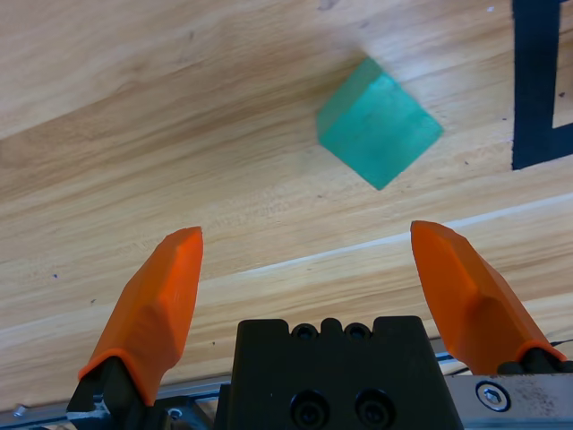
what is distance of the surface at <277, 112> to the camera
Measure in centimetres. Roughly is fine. around 19 cm
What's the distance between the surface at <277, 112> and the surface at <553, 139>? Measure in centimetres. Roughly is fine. around 16 cm
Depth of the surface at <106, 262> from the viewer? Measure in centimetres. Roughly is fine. around 26 cm
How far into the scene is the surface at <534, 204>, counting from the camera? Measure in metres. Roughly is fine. around 0.22 m
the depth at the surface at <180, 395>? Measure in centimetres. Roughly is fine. around 33 cm
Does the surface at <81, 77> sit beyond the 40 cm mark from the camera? no
